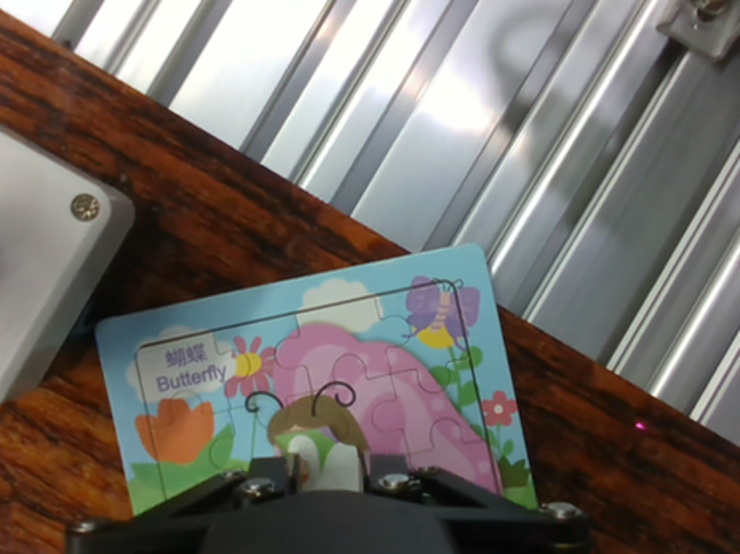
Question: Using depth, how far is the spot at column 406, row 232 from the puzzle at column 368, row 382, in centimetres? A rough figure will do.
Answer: roughly 6 cm

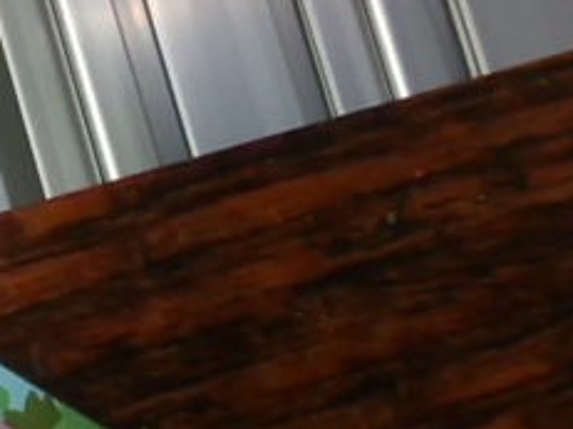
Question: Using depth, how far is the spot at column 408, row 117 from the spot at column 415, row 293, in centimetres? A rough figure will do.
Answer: roughly 5 cm

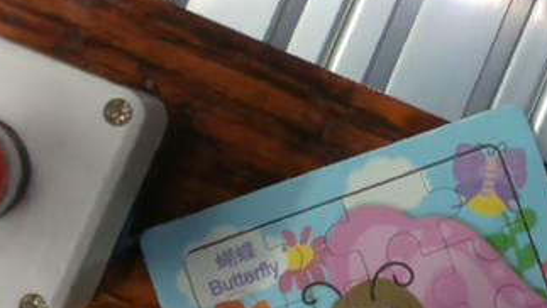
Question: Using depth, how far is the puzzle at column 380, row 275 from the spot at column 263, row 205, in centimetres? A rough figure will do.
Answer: roughly 5 cm

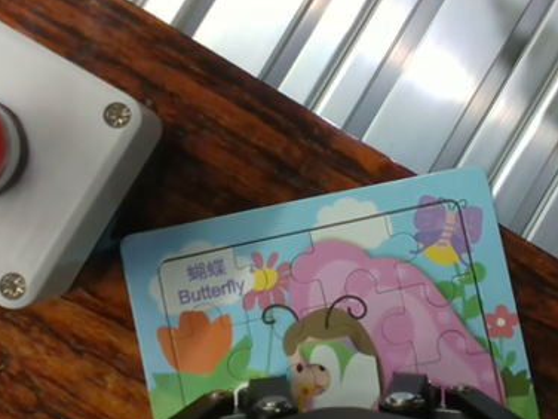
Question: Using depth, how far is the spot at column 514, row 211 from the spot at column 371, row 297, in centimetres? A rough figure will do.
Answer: roughly 7 cm

